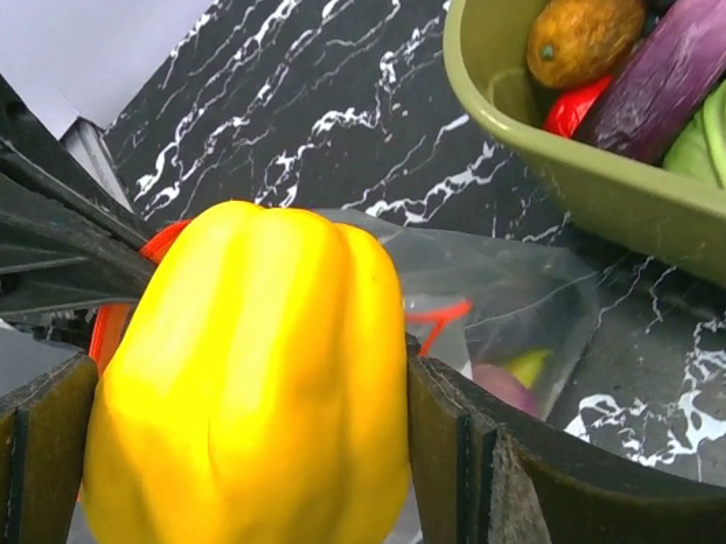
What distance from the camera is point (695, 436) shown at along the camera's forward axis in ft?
1.152

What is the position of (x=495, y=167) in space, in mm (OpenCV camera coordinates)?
(94, -76, 452)

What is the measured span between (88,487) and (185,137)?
549 mm

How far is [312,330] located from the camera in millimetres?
119

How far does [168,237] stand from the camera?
0.193 m

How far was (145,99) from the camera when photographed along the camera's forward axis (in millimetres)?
665

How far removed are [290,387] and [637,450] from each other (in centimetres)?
31.3

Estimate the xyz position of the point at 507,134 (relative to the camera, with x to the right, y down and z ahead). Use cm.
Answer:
(6.1, -5.9, 26.7)

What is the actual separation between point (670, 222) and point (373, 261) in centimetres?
19.2

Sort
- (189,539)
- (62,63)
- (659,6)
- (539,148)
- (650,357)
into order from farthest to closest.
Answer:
(62,63)
(650,357)
(659,6)
(539,148)
(189,539)

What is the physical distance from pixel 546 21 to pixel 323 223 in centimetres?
26.2

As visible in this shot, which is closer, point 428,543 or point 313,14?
point 428,543

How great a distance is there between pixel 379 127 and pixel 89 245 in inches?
13.99

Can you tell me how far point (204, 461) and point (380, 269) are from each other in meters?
0.059

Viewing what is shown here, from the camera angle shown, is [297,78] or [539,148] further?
[297,78]

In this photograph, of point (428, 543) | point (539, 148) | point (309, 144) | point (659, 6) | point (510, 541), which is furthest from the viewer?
point (309, 144)

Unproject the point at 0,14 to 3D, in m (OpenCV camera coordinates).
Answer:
(-0.371, -0.266, 0.572)

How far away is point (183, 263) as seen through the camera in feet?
0.424

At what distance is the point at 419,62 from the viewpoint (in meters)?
0.509

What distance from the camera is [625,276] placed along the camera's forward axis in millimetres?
392

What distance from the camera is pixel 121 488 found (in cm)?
11.1

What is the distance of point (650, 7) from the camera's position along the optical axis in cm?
34.2

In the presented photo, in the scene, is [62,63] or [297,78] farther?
[62,63]
